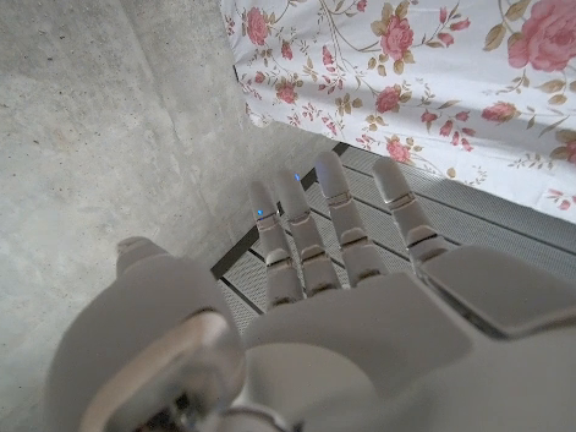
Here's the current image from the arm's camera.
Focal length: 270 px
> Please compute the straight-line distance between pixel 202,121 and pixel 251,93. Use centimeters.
Somewhere around 24.6 centimeters.
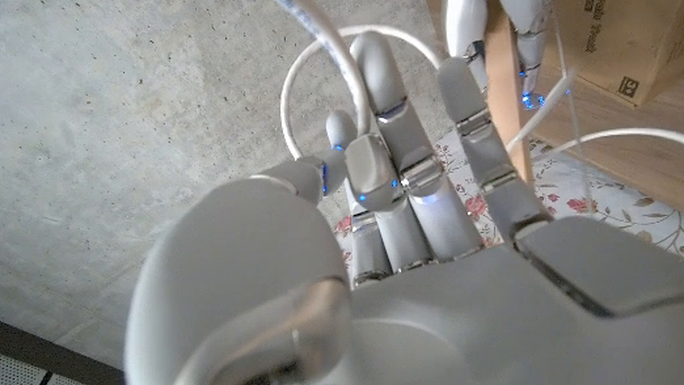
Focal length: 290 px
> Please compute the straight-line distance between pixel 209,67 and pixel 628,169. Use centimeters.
Somewhere around 89.2 centimeters.
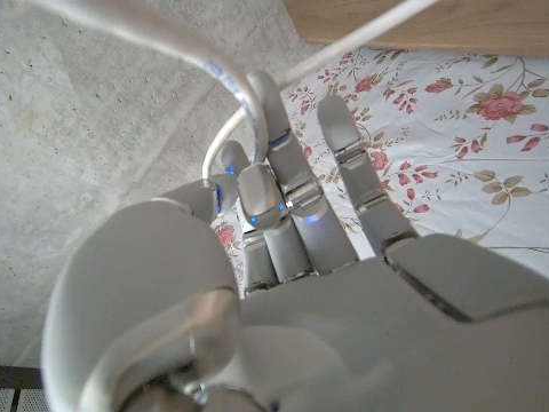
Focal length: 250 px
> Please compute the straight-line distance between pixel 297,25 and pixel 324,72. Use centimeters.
Somewhere around 18.2 centimeters.
